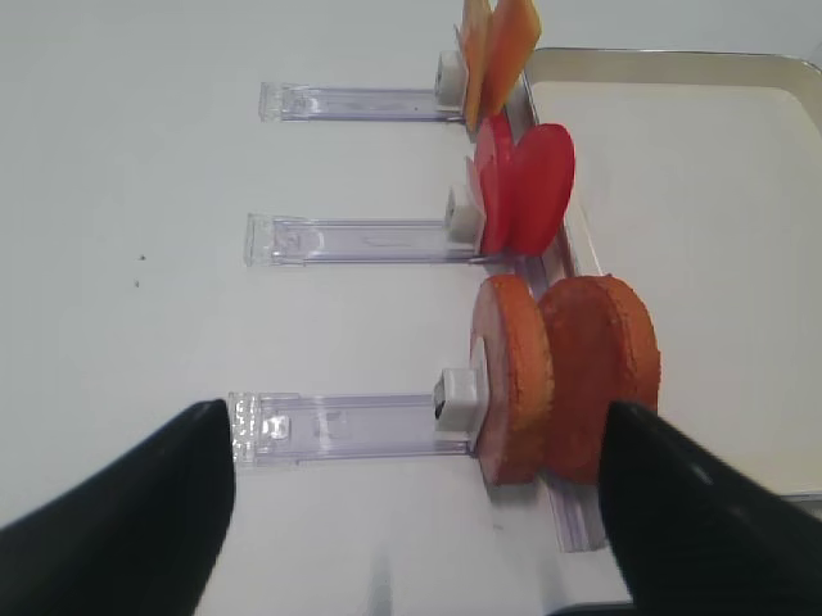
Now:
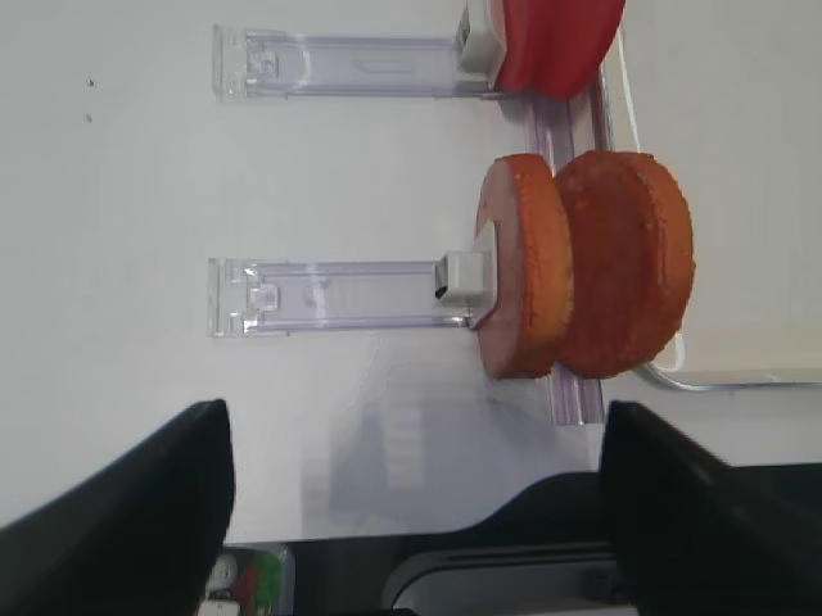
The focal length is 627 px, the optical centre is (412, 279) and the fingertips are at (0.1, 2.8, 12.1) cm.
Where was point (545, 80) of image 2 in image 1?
[519, 237]
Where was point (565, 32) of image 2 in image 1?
[530, 195]
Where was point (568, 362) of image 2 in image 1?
[563, 467]
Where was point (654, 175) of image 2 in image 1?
[613, 284]
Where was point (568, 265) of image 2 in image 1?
[545, 348]
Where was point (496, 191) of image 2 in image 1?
[482, 311]
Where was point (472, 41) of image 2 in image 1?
[457, 213]
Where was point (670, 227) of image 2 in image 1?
[631, 320]
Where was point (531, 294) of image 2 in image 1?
[515, 373]
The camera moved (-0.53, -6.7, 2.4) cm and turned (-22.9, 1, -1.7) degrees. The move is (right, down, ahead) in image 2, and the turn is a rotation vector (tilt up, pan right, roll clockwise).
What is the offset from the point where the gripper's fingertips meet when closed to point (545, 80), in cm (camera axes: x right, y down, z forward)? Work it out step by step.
Match in image 1: (519, 237)
Lens distortion: small
Corrected for the turn = (519, 237) rotated by (22.9, -1, 1.7) degrees = (525, -33)
Shift in y = -33 − 80 = -113 px
Pixels from centre = -33 − 279 = -312 px
Depth = (focal length × move down − pixels from centre × move ahead) ÷ shift = (627 × (-6.7) − (-312) × 2.4) ÷ (-113) = (-4200.9 − (-748.8)) ÷ (-113) = -3452.1 ÷ (-113) = 30.5 cm
Right of the camera = (x − centre x) × depth ÷ focal length = (545 − 412) × 30.5 ÷ 627 = 6.5 cm
Down from the camera = (y − centre y) × depth ÷ focal length = (80 − 279) × 30.5 ÷ 627 = -9.7 cm
From the fingertips = (right, down, depth) − fingertips = (6.5, -9.7, 30.5) − (0.1, 2.8, 12.1) = (6.4, -12.5, 18.4) cm
Would closing now pinch that exact spot? no
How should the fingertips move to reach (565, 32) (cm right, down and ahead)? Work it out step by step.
Match in image 1: (530, 195)
Lens distortion: small
Corrected for the turn = (530, 195) rotated by (22.9, -1, 1.7) degrees = (542, -86)
Shift in y = -86 − 32 = -118 px
Pixels from centre = -86 − 279 = -365 px
Depth = (focal length × move down − pixels from centre × move ahead) ÷ shift = (627 × (-6.7) − (-365) × 2.4) ÷ (-118) = (-4200.9 − (-876)) ÷ (-118) = -3324.9 ÷ (-118) = 28.2 cm
Right of the camera ≈ 6.8 cm
Down from the camera ≈ -10.9 cm
From the fingertips = (right, down, depth) − fingertips = (6.8, -10.9, 28.2) − (0.1, 2.8, 12.1) = (6.7, -13.7, 16.1) cm
Would closing now pinch that exact spot? no
